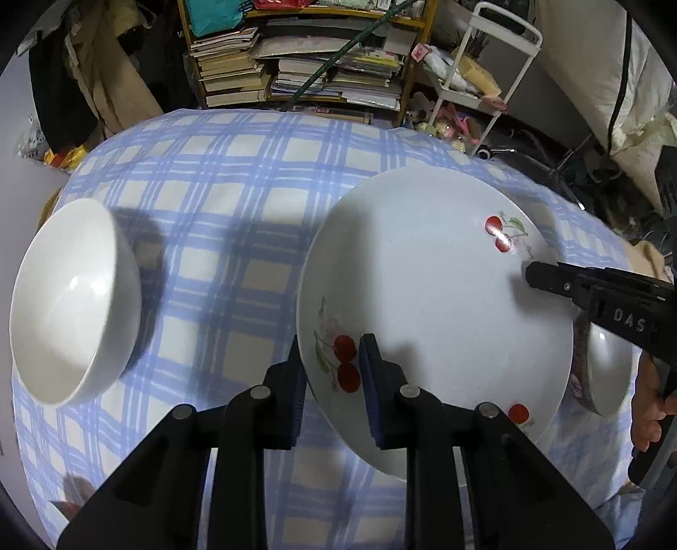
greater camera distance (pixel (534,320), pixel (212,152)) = pixel (212,152)
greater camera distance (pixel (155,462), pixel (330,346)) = pixel (330,346)
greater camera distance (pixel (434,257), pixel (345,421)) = pixel (434,257)
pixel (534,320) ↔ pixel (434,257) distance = 4 inches
